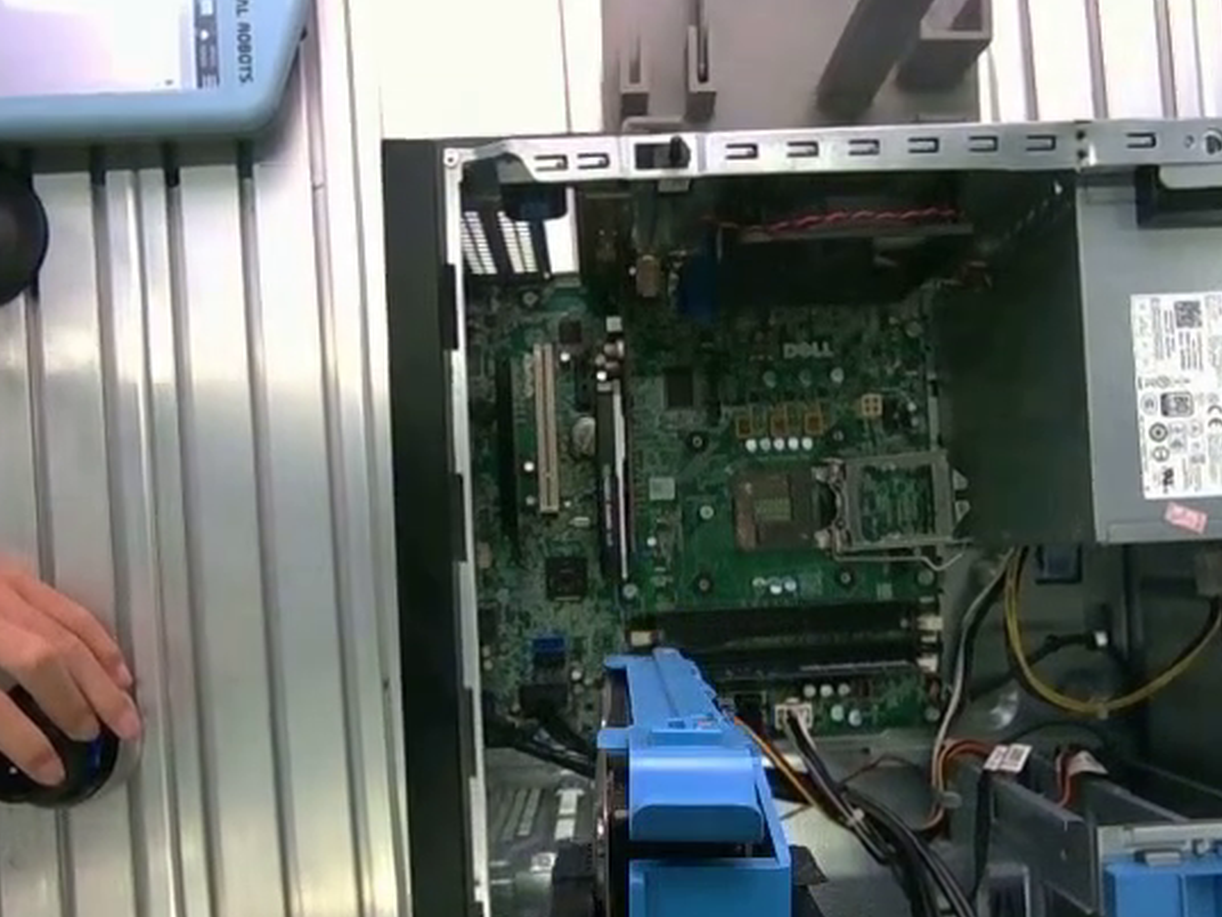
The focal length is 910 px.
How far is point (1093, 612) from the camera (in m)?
0.487
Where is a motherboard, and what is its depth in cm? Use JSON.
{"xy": [723, 489], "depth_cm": 47.5}
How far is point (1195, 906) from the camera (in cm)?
32.6
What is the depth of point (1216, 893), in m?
0.327
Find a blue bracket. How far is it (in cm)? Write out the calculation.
Pixel: (712, 911)
Edges: (630, 868), (789, 853)
Apparent size = sqrt((789 - 630)^2 + (868 - 853)^2) = 160 px
Actual size ≈ 2.1 cm
Depth = focal length * actual size / apparent size = 910 * 2.1 / 160 = 11.9 cm
